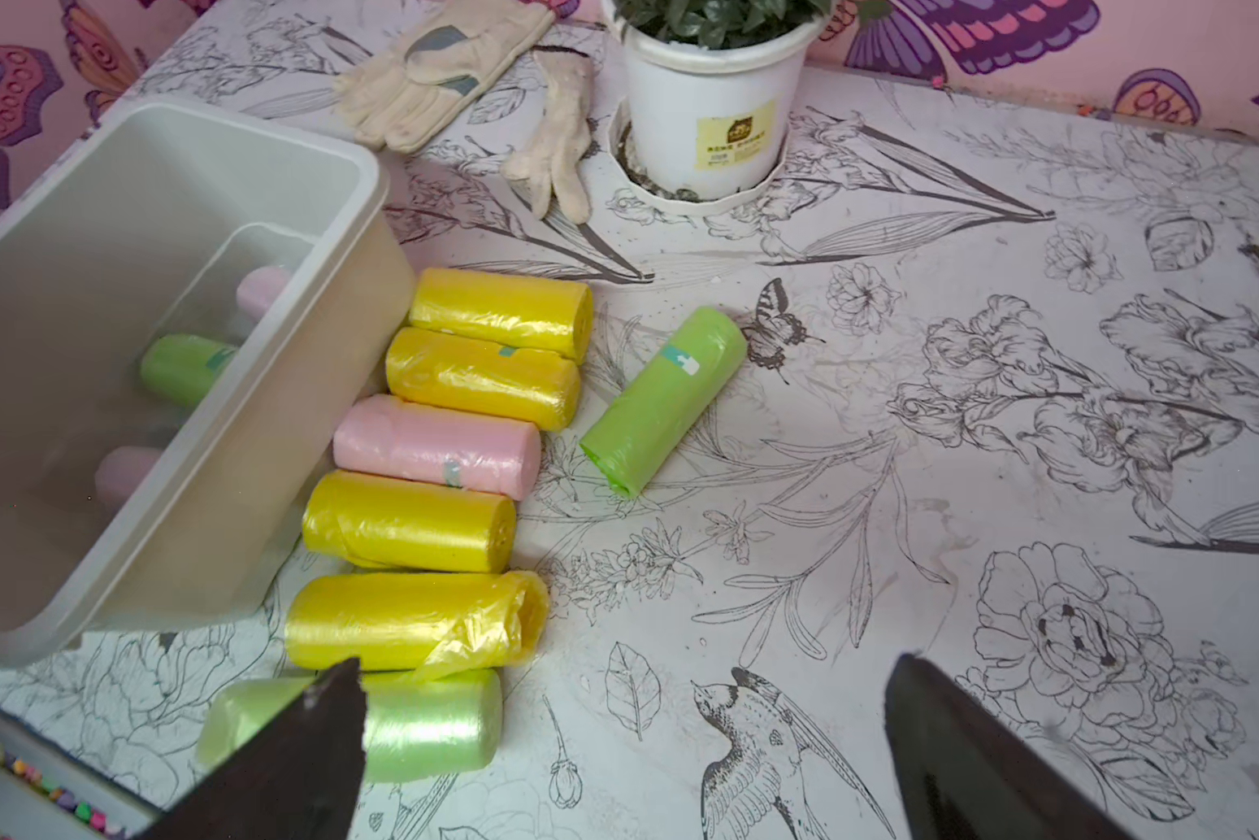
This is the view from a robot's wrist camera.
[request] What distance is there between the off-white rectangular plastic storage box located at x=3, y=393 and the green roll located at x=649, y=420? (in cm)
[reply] ~40.7 cm
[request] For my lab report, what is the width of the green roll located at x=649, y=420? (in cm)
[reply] ~4.8 cm
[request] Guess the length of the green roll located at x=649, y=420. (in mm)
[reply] ~133 mm
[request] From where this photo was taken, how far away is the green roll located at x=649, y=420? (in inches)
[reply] ~14.1 in
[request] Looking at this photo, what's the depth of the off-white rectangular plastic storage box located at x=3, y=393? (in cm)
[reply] ~34.4 cm
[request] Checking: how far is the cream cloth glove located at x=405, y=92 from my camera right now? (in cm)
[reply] ~56.4 cm
